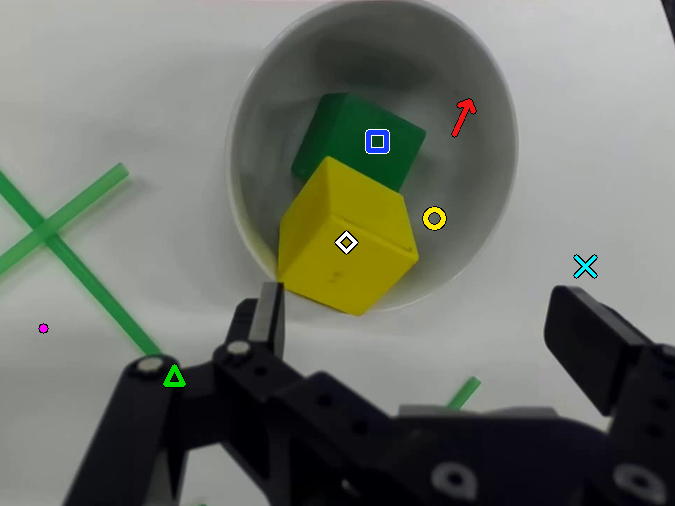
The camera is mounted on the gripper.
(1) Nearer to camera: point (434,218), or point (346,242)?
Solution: point (346,242)
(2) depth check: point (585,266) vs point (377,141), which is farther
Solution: point (585,266)
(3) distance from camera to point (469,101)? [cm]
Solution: 26.4 cm
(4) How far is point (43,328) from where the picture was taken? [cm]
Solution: 28.4 cm
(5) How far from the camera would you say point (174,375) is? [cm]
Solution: 10.5 cm
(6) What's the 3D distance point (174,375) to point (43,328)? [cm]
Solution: 22.8 cm
